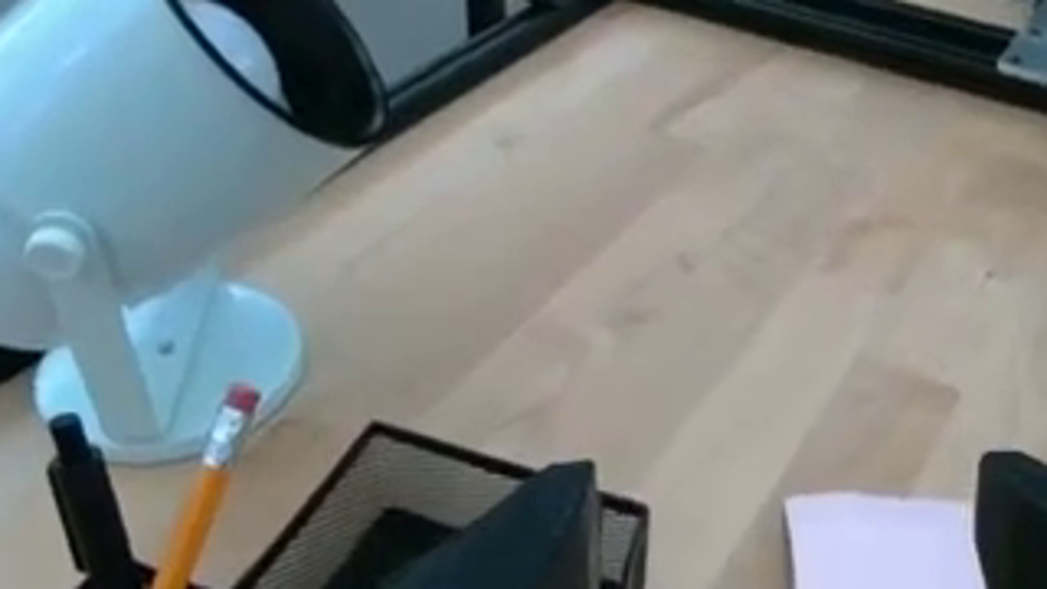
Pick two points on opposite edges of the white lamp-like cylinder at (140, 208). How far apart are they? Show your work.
Real size ≈ 16.7 cm
Edges: (14, 346), (331, 2)
Apparent size = sqrt((331 - 14)^2 + (346 - 2)^2) = 468 px
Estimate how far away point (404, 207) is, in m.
0.56
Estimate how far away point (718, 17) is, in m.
0.76
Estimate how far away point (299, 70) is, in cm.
39.2
